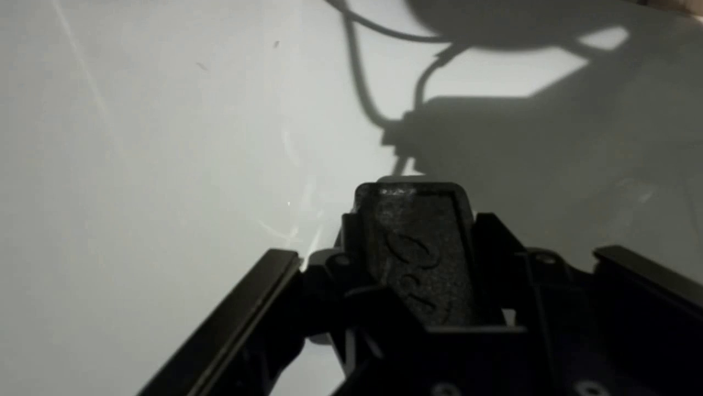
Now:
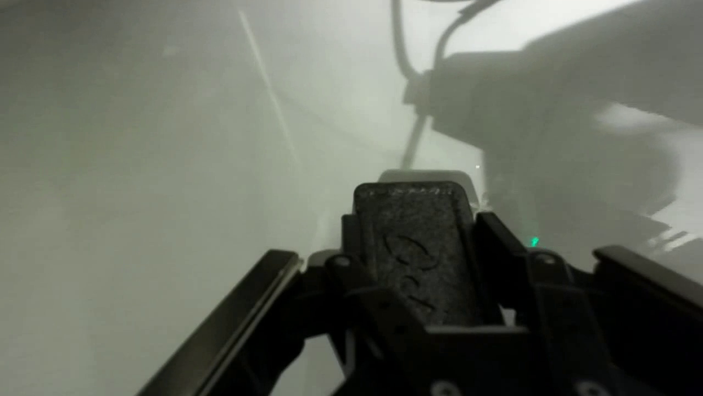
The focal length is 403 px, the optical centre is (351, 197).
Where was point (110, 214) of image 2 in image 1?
out of view
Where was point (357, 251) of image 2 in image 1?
on the gripper
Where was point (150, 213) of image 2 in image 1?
out of view
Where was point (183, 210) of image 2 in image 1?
out of view
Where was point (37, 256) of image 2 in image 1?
out of view
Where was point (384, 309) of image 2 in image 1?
on the gripper
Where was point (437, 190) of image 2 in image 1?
moved
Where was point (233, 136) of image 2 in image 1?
out of view
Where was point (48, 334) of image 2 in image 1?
out of view
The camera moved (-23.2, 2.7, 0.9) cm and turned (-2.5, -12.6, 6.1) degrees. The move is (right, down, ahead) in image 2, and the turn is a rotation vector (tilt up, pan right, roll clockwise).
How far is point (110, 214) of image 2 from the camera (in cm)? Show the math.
Match in image 1: out of view, so can't triangulate
Estimated depth: about 37.6 cm
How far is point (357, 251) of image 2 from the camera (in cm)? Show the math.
Match in image 1: it moves with the camera, so can't triangulate
Estimated depth: about 13.2 cm
